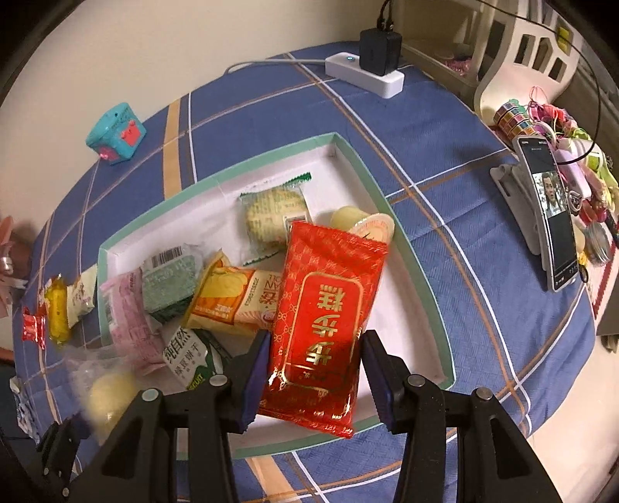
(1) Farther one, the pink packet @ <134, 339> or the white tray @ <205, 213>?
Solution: white tray
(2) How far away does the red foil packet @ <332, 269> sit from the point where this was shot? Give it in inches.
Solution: 4.9
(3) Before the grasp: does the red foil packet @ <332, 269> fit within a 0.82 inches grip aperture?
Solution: No.
